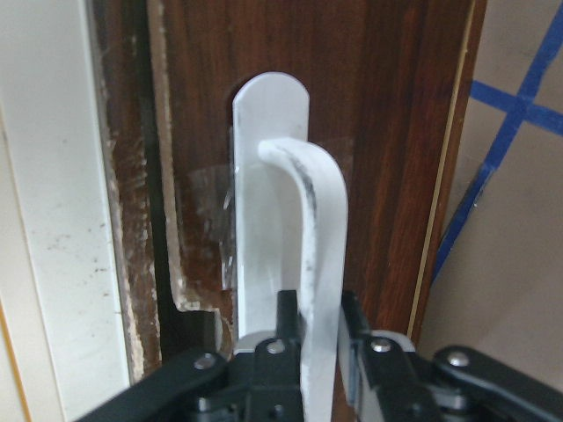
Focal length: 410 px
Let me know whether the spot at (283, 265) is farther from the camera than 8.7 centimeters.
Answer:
Yep.
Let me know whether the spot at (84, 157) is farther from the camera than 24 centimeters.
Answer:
Nope.
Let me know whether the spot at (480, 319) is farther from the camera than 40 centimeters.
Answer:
Nope.
